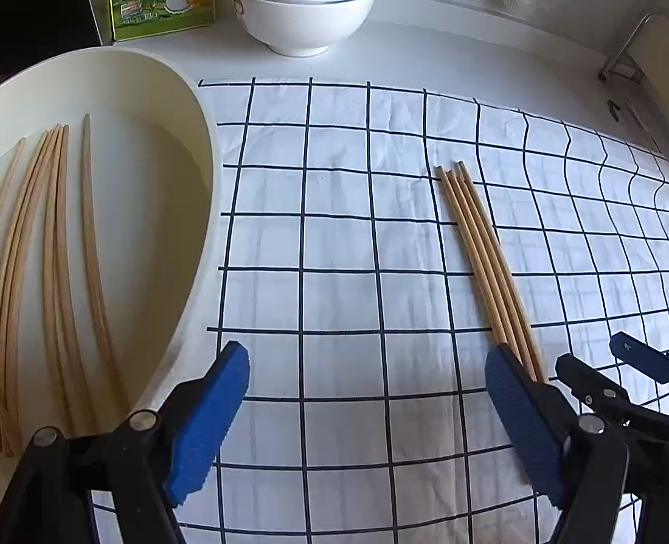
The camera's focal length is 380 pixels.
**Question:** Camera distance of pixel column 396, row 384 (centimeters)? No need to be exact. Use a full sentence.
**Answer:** The z-distance from the camera to pixel column 396, row 384 is 21 cm.

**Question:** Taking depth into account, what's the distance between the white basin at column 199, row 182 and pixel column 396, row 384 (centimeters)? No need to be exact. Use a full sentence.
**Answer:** Pixel column 396, row 384 lies at a distance from the white basin at column 199, row 182 of about 17 cm.

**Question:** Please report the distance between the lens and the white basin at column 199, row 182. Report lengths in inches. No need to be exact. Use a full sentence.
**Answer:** Measured from the camera, the white basin at column 199, row 182 is 9 in away.

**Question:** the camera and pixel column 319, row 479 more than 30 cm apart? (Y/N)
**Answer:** N

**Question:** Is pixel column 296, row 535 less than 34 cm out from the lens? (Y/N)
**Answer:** Y

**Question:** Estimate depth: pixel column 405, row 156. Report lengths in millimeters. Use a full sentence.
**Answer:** Relative to the camera, pixel column 405, row 156 sits at a depth of 275 mm.

